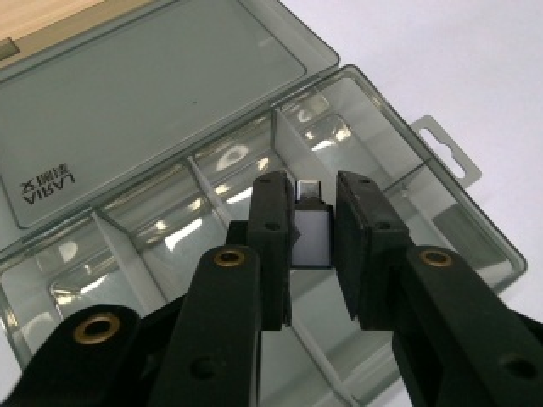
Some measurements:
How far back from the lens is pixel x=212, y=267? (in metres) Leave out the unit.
0.071
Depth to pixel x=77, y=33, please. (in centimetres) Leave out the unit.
24.2
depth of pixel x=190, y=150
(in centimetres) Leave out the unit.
17.7
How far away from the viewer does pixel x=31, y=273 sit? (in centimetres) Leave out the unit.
17.3
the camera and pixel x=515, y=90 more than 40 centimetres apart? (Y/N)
N
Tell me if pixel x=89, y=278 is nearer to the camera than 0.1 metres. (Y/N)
N
